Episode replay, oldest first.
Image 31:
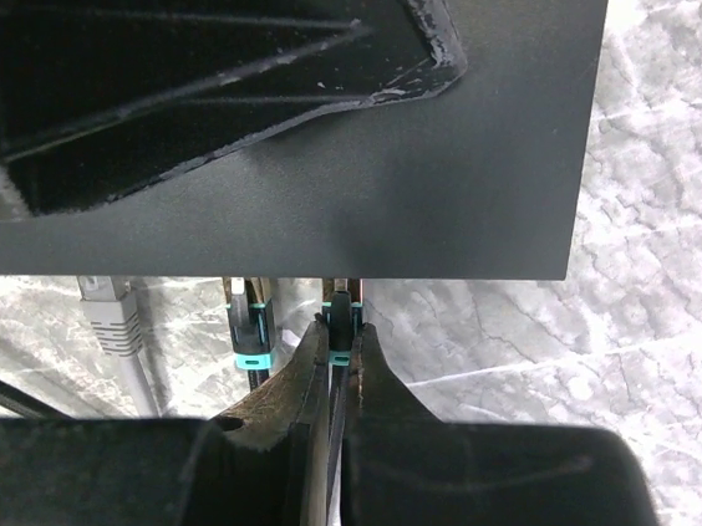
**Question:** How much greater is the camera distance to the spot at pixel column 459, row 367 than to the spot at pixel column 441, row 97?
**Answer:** 2.2 inches

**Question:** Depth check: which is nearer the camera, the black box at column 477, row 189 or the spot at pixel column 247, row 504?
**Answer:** The spot at pixel column 247, row 504

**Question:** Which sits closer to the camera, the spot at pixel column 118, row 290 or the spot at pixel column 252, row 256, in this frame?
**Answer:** The spot at pixel column 252, row 256

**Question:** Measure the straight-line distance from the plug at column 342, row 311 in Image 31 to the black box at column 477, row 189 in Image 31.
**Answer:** 2.0 inches

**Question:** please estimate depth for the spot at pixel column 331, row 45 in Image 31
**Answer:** 2.8 inches

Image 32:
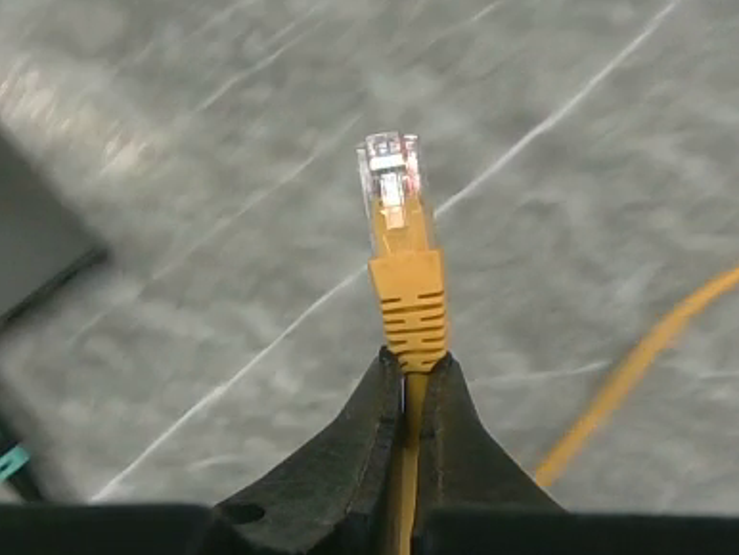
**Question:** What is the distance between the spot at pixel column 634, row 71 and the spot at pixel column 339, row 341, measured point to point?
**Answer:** 6.0 inches

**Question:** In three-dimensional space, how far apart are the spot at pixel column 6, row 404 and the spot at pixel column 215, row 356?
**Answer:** 2.4 inches

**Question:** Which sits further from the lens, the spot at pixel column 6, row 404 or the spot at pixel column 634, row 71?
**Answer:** The spot at pixel column 634, row 71

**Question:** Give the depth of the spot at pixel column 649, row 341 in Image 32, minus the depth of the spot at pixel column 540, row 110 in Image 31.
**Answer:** 6.9 inches

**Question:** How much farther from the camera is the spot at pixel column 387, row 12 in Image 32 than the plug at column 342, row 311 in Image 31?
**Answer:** 4.9 inches

